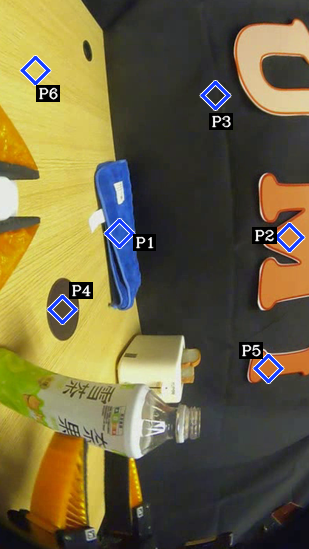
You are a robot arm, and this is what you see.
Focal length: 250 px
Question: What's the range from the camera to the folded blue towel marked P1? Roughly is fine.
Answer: 585 mm.

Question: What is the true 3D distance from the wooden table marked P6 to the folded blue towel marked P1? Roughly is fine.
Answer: 414 mm.

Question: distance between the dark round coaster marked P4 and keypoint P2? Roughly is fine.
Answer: 587 mm.

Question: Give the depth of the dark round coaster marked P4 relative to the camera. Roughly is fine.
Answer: 372 mm.

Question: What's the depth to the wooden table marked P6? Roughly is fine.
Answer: 227 mm.

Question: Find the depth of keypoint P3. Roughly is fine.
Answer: 466 mm.

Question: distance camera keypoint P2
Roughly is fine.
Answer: 543 mm.

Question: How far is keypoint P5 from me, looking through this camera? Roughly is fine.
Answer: 675 mm.

